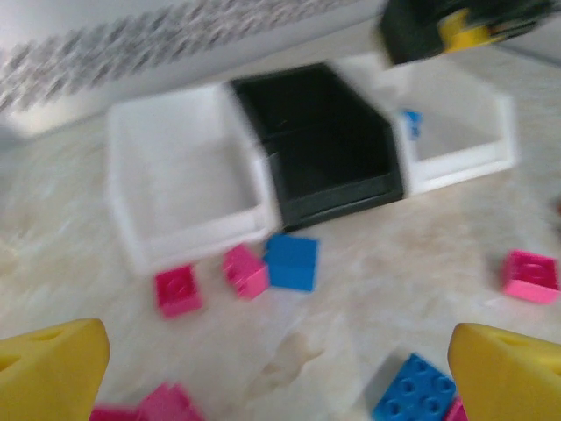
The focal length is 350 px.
Compute the distance along the gripper's forward axis from the finger tips to the pink brick at column 530, row 280.
approximately 13.7 centimeters
What's the left-right separation from the fingertips to the black tray at column 330, row 146?
6.1 centimeters to the right
Is the blue cube at column 291, row 258 less than 11 centimeters from where the fingers end? Answer yes or no.
no
Give me the side offset to the pink brick at column 530, row 280, measured from the fingertips.
18.7 centimeters to the right
How far forward is the black tray at column 330, row 146, measured from the fingertips along where the gripper points?
approximately 32.7 centimeters
